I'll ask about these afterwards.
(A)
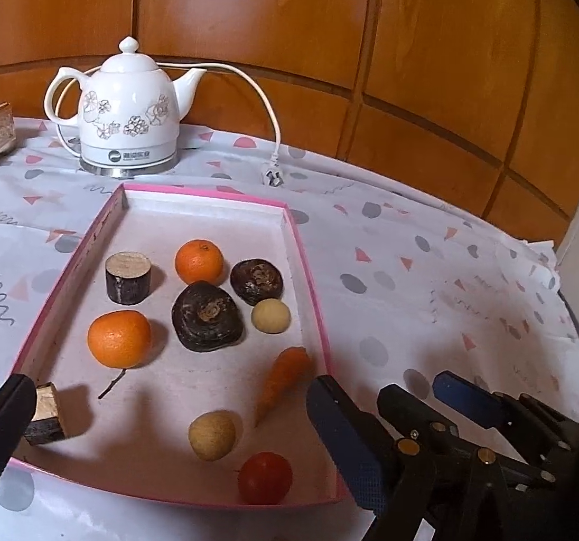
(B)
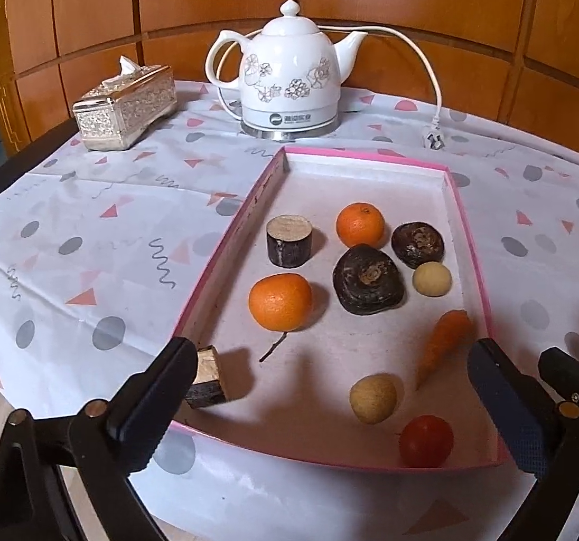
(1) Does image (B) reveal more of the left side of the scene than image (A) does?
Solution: yes
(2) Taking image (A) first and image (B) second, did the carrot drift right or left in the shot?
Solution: right
